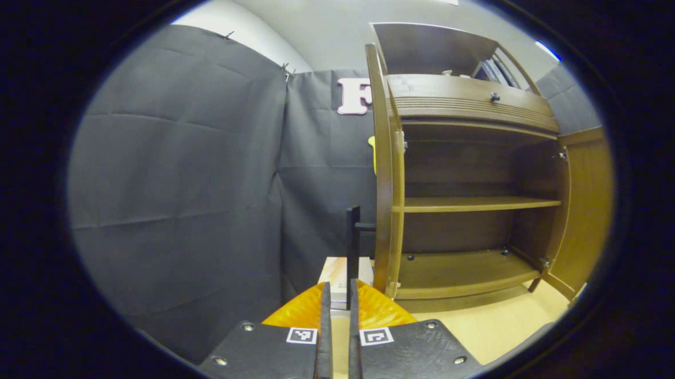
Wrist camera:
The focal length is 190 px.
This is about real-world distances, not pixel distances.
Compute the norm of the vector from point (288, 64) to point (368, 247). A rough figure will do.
The estimated distance from point (368, 247) to point (288, 64) is 164 cm.
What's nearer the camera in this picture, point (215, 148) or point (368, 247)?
Between point (215, 148) and point (368, 247), the one that comes first in depth is point (215, 148).
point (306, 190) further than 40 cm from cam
yes
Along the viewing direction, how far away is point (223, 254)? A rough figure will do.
Point (223, 254) is at a depth of 60 cm.
